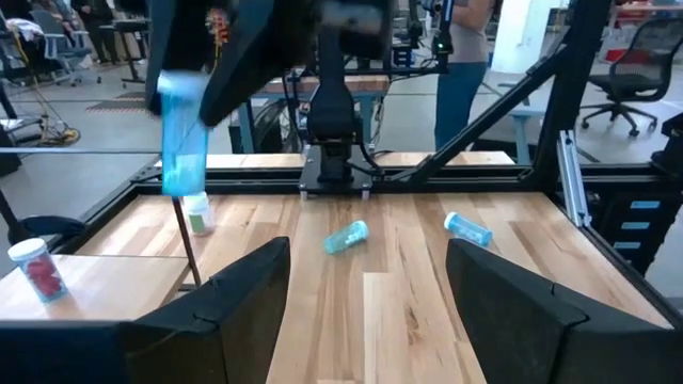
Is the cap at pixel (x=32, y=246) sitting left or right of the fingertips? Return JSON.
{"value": "left"}
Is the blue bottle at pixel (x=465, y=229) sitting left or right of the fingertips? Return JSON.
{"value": "right"}
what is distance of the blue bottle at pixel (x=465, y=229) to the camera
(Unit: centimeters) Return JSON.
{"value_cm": 48}
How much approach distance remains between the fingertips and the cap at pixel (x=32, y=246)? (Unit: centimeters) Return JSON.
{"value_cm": 19}
